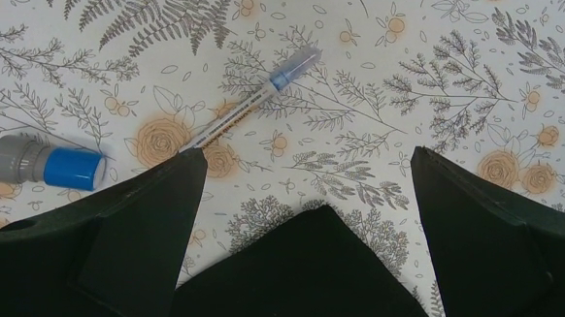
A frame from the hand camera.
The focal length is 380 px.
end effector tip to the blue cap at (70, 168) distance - 7.8 inches
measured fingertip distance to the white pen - 6.0 inches
